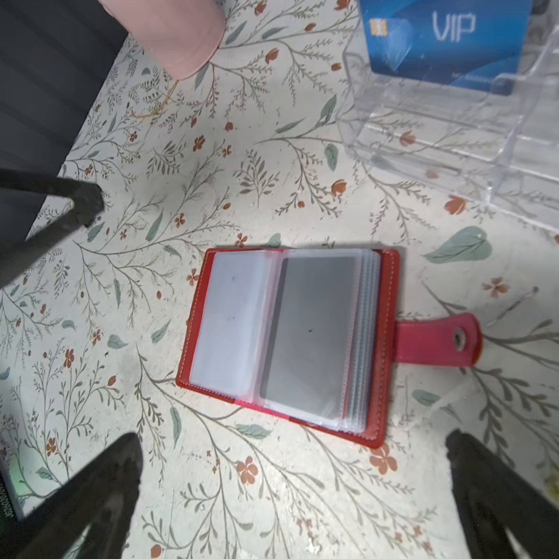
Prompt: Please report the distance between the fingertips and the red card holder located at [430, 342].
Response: 95 mm away.

